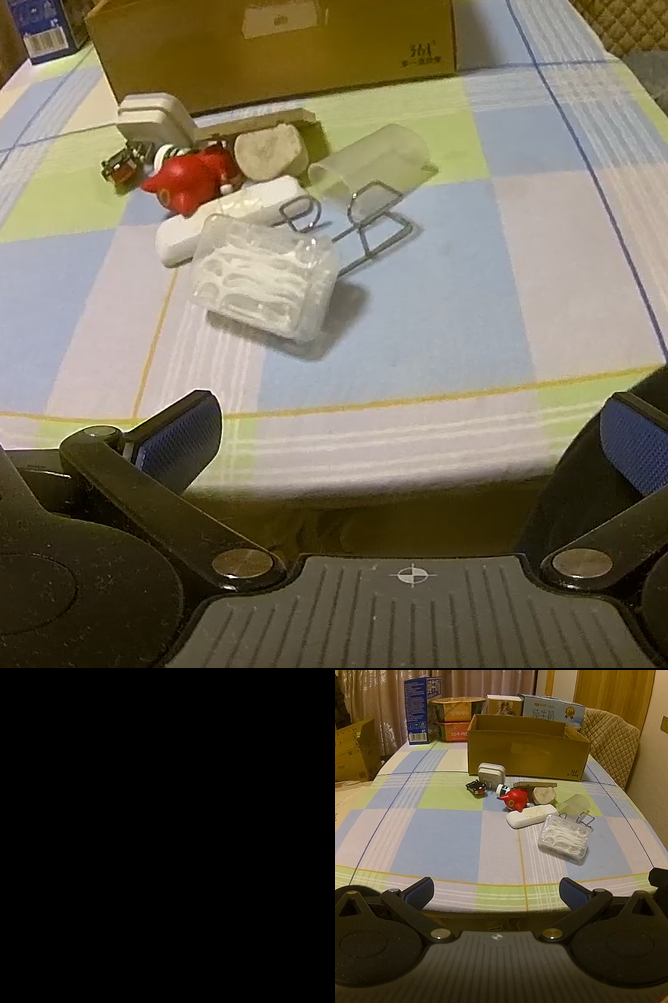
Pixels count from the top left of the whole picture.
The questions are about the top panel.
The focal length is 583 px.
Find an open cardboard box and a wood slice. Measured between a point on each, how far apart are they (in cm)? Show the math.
Open cardboard box: pixel (289, 23), depth ≈ 47.0 cm
Wood slice: pixel (269, 152), depth ≈ 41.1 cm
Gap in the image plane ≈ 12.7 cm
Depth gap = 47.0 − 41.1 = 5.9 cm
Straight-line distance = √(gap in the image plane² + depth gap²) = √(12.7² + 5.9²) = 14.0 cm
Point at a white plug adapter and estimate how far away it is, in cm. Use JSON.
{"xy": [153, 115], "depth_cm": 43.9}
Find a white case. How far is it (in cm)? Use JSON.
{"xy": [224, 226], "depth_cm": 32.9}
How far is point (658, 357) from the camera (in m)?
0.29
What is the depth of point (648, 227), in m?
0.36
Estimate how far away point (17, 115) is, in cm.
60.6
